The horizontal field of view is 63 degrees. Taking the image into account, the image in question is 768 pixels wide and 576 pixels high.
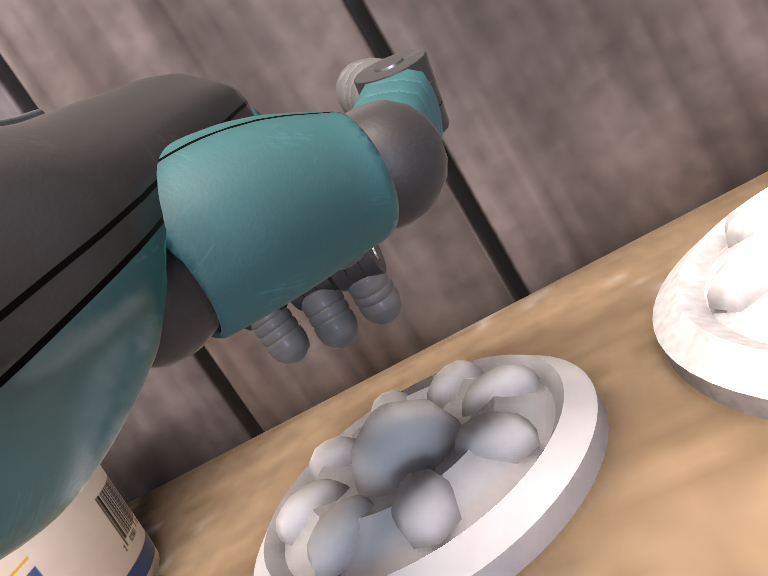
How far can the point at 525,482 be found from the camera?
0.456ft

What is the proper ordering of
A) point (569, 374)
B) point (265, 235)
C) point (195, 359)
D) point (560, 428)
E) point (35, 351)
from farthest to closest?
point (195, 359)
point (569, 374)
point (560, 428)
point (265, 235)
point (35, 351)

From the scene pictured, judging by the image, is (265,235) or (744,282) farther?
(744,282)

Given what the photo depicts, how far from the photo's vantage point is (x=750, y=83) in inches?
9.80

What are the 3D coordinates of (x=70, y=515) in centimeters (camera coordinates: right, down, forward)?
(-10.2, 7.4, 20.5)

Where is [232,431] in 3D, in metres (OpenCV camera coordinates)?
(-0.077, 0.073, 0.322)

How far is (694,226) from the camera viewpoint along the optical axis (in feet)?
0.803

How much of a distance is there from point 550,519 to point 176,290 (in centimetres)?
9.4

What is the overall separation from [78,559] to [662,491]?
176 millimetres

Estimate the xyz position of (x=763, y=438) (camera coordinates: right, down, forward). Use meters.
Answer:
(0.076, 0.030, 0.126)

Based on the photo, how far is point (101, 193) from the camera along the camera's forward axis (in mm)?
75

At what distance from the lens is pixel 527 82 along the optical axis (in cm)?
25.9

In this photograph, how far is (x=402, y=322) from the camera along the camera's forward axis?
0.296 metres

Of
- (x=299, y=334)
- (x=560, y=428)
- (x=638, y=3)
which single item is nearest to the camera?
(x=560, y=428)

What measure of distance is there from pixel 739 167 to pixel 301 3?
0.630ft

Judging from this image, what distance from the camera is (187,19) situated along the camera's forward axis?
26.8 cm

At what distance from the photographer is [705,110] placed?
25.4 centimetres

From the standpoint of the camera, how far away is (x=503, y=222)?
27.6cm

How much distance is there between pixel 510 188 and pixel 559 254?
0.036 m

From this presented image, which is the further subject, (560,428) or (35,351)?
(560,428)

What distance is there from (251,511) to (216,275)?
0.174 metres

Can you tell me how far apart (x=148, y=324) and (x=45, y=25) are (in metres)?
0.261
